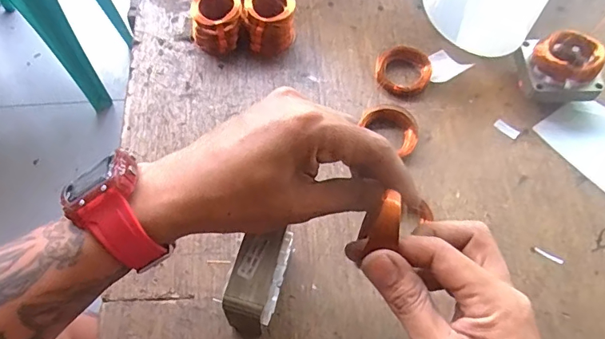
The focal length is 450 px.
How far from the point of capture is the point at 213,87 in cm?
44.5

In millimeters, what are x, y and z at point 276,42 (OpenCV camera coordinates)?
(-28, -128, 467)

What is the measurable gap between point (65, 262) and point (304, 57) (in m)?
0.322

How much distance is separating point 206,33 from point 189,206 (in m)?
0.270

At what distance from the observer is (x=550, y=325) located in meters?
0.351

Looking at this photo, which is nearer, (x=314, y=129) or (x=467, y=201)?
(x=314, y=129)

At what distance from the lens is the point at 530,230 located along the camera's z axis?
39.0 cm

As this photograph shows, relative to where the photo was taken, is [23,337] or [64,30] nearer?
[23,337]

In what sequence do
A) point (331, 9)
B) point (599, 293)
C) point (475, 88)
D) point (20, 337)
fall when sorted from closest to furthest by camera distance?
point (20, 337)
point (599, 293)
point (475, 88)
point (331, 9)

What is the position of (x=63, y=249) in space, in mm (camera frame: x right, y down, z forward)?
(-126, 42, 224)

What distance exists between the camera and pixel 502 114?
448mm

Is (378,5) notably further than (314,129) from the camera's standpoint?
Yes

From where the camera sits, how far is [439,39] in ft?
1.604

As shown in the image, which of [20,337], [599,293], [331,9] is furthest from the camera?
[331,9]

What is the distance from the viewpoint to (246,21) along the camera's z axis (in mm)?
459

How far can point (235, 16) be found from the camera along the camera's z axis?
45.0 centimetres

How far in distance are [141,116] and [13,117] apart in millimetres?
1025

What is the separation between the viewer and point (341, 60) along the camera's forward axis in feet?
1.553

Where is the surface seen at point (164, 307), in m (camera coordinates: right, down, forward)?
(-0.108, 0.108, 0.339)

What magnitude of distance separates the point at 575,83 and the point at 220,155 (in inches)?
13.50

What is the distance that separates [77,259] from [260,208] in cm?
10.1

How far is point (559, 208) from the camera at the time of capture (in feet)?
1.318

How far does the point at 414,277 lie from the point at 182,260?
0.192m
